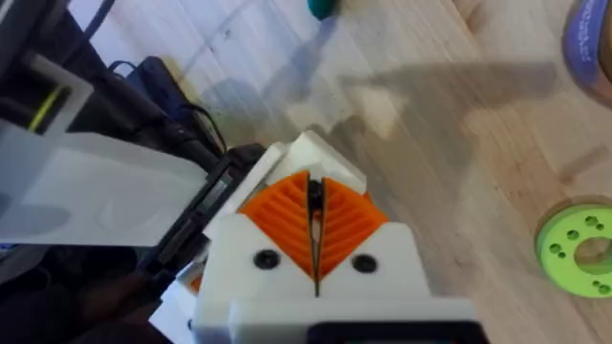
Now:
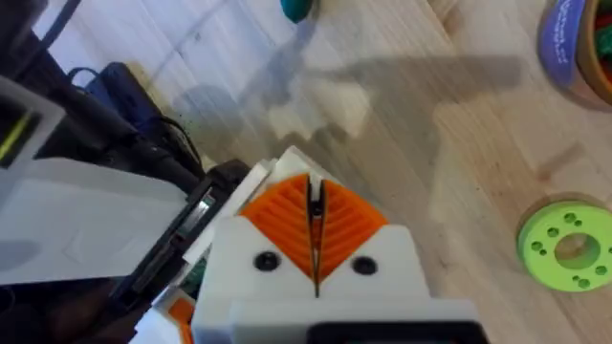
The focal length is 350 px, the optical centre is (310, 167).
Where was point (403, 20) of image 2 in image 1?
[425, 18]
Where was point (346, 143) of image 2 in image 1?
[365, 137]
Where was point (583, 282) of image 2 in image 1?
[604, 288]
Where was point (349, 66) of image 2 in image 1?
[371, 63]
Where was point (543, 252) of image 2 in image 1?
[562, 255]
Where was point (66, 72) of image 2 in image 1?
[107, 64]
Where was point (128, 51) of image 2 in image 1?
[163, 45]
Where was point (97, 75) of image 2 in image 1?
[134, 68]
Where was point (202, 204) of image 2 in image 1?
[220, 182]
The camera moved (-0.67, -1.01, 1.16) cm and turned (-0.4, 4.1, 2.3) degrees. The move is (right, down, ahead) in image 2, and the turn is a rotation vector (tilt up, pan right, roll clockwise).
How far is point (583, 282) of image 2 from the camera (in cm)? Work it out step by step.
Match in image 1: (604, 288)
Lens distortion: small
With the camera's turn undone = (604, 288) rotated by (0.4, -4.1, -2.3) degrees = (567, 268)
Shift in x = 567 − 583 = -16 px
Pixels from centre = 567 − 310 = 257 px
Depth = (focal length × move right − pixels from centre × move ahead) / shift = (350 × (-0.67) − 257 × 1.16) / (-16) = (-234.5 − 298.12) / (-16) = -532.62 / (-16) = 33.3 cm
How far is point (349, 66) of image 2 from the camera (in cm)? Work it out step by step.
Match in image 1: (371, 63)
Lens distortion: small
With the camera's turn undone = (371, 63) rotated by (0.4, -4.1, -2.3) degrees = (341, 59)
Shift in x = 341 − 349 = -8 px, too small to triangulate
Depth by eye ≈ 34.2 cm
